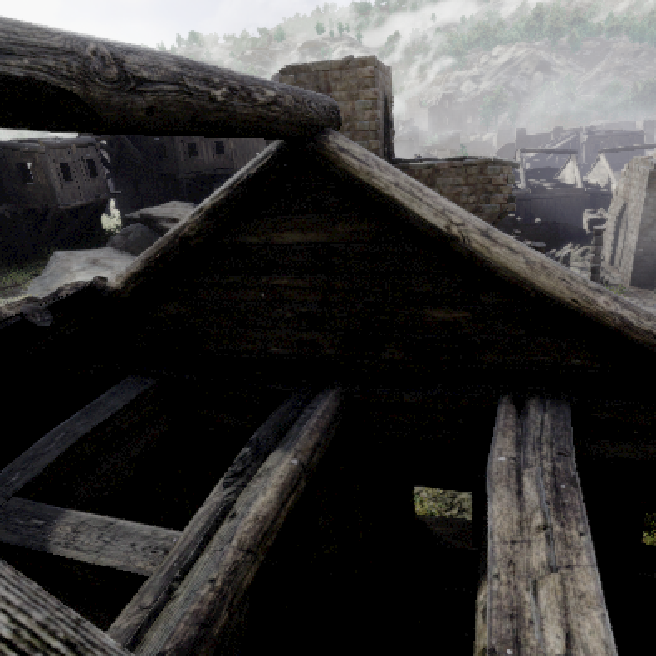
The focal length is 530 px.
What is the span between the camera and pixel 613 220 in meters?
33.9

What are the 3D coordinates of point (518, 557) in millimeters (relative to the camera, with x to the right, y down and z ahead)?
(1147, 1367, 3197)

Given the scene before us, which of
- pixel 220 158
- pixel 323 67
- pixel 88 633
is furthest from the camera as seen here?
pixel 220 158

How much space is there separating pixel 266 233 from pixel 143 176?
3459 centimetres

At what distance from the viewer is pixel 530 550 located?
10.6 feet

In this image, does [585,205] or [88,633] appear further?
[585,205]

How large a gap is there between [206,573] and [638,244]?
32.3 m

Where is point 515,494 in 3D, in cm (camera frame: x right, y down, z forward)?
(129, 114, 366)

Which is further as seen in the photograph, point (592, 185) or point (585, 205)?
point (592, 185)

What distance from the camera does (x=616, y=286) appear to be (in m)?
30.3

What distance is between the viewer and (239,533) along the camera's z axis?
12.1 feet

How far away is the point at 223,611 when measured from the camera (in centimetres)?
328

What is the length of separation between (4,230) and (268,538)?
94.0 ft

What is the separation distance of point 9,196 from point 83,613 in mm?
27498

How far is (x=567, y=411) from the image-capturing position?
460 centimetres

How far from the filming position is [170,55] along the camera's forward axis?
9.79 ft

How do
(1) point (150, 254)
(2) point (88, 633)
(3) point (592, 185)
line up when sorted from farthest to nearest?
(3) point (592, 185) > (1) point (150, 254) > (2) point (88, 633)

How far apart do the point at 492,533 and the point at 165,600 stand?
6.71ft

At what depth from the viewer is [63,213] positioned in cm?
2727

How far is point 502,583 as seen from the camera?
3052 millimetres

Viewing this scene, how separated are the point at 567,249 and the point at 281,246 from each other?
34014 mm

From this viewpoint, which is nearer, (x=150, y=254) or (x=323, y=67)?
(x=150, y=254)

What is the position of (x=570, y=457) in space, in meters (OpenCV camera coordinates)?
(1.82, 0.96, 3.96)
